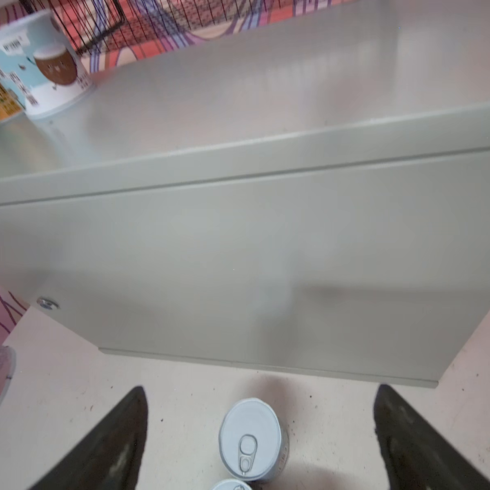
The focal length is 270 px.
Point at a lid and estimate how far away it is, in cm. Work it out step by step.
Pixel: (251, 437)
Endpoints: (219, 439), (281, 439)
Apparent span = 281 − 219 = 62 px
True span ≈ 7.3 cm
Distance = focal length × true span / apparent span = 270 × 7.3 / 62 = 31.8 cm
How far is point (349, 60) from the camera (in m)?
0.168
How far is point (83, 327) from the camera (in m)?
0.418
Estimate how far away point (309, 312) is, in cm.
26.3
